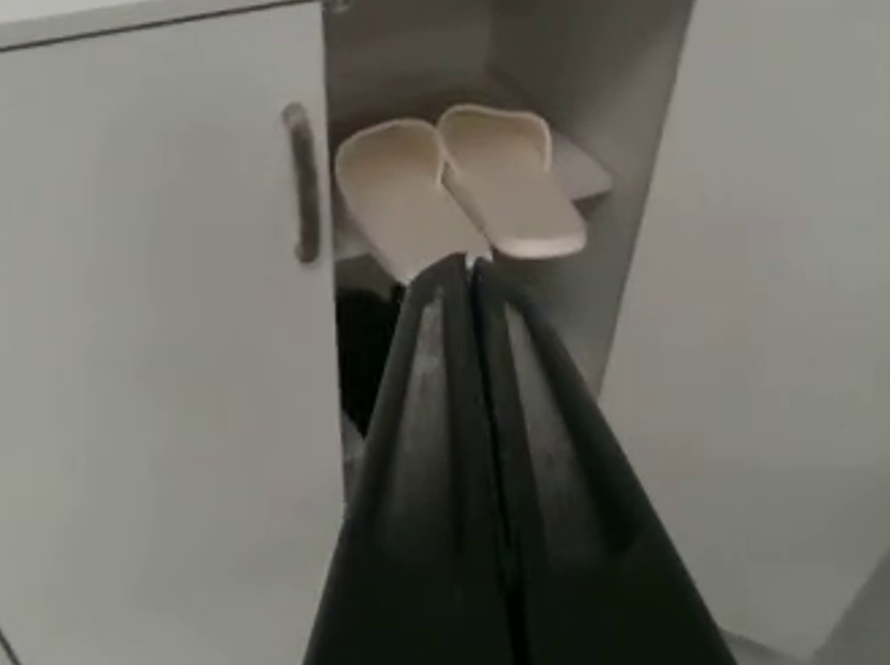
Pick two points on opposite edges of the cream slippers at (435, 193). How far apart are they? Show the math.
Real size ≈ 16.3 cm
Edges: (346, 208), (552, 174)
Apparent size = √((552 - 346)² + (208 - 174)²) = 209 px
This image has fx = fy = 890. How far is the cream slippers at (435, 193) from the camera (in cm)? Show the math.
Distance from the camera = focal length · real size / apparent size = 890 · 16.3 / 209 = 69.4 cm
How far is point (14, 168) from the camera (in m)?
0.422
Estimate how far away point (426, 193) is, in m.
0.659
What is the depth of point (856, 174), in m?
0.577
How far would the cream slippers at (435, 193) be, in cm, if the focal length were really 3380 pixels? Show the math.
Distance from the camera = focal length · real size / apparent size = 3380 · 16.3 / 209 = 263.6 cm
